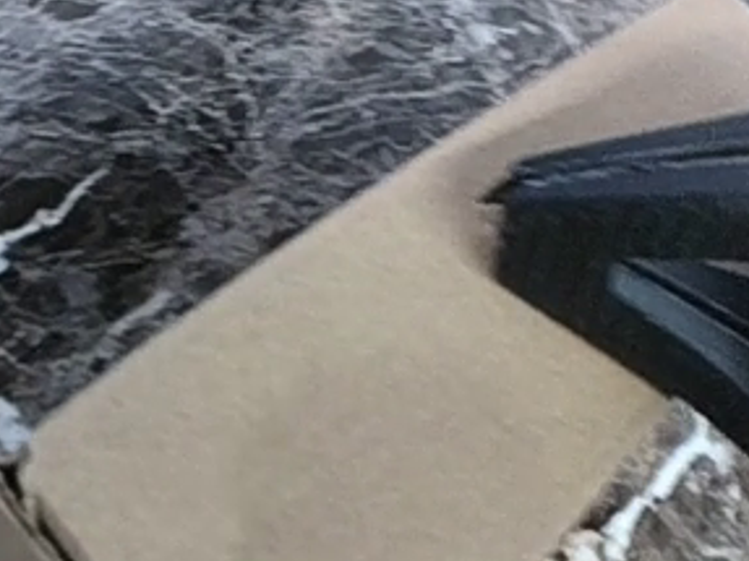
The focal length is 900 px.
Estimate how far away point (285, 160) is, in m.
0.23
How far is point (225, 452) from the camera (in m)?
0.10
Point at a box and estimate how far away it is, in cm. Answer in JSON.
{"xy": [262, 530], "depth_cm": 10.0}
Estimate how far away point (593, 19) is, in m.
0.29
